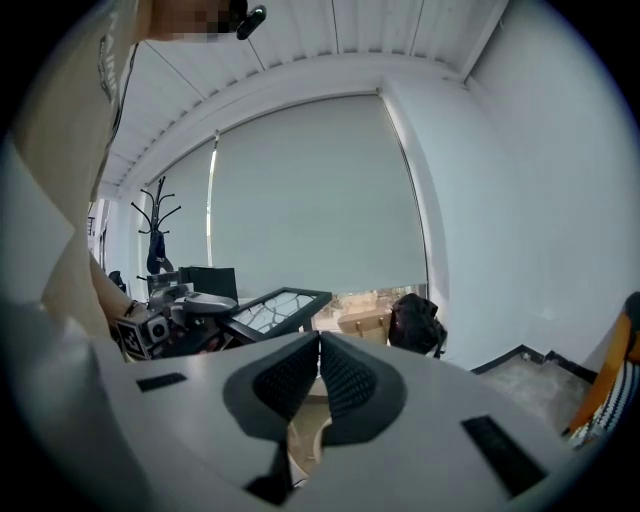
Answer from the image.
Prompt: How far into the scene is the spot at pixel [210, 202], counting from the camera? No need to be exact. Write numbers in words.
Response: One hundred eighteen centimetres.

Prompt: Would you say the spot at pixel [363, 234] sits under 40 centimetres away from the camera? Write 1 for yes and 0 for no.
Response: 0

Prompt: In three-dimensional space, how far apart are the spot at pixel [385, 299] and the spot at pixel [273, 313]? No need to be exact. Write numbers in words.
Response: One hundred twenty-nine centimetres.

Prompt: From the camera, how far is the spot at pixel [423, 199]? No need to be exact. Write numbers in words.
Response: Eighty-eight centimetres.

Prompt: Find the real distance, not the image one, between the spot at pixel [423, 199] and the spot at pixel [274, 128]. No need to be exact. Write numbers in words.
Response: One hundred thirty-eight centimetres.

